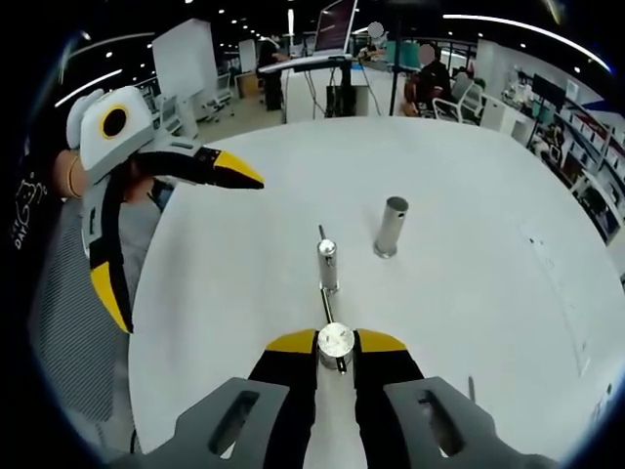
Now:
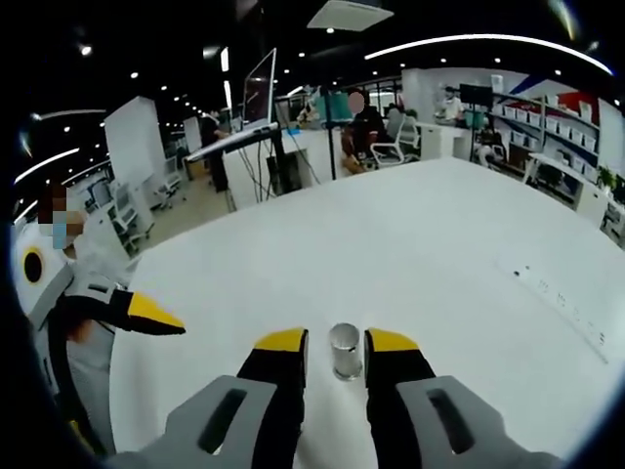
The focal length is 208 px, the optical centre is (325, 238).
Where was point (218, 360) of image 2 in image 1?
[276, 228]
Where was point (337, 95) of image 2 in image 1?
[408, 43]
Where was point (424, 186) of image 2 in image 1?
[475, 146]
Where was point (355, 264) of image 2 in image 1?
[406, 181]
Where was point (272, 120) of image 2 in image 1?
[347, 52]
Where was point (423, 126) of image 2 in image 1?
[488, 98]
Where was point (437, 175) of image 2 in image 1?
[489, 142]
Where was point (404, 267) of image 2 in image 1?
[444, 196]
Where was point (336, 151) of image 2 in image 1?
[397, 95]
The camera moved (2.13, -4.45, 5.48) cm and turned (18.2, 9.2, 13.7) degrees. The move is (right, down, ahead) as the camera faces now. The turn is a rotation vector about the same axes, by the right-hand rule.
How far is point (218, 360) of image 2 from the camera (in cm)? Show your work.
Match in image 1: (276, 228)
Lens distortion: too large to triangulate
Estimated depth ≈ 16.5 cm
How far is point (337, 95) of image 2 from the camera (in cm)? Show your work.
Match in image 1: (408, 43)
Lens distortion: too large to triangulate
Estimated depth ≈ 142.8 cm
